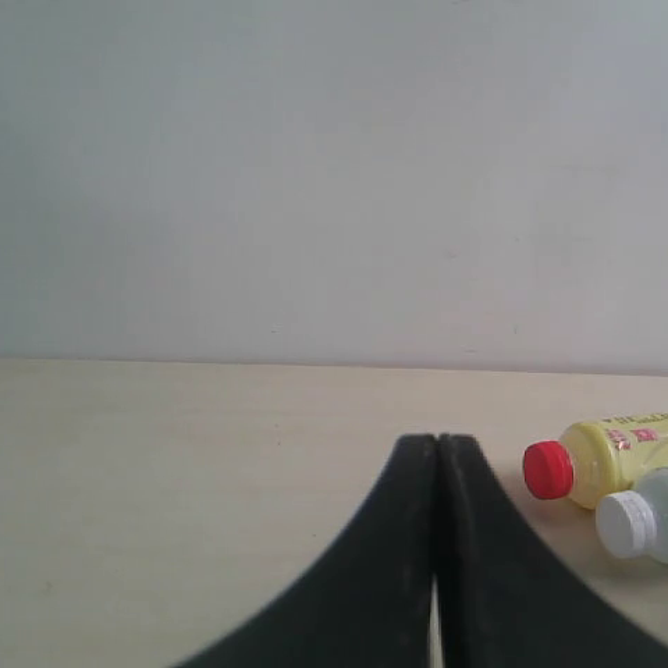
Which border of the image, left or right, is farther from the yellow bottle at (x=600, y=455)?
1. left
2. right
1.
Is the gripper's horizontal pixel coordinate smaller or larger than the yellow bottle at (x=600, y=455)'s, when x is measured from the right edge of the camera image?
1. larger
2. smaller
1.
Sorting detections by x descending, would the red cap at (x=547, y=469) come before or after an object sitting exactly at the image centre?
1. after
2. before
2.
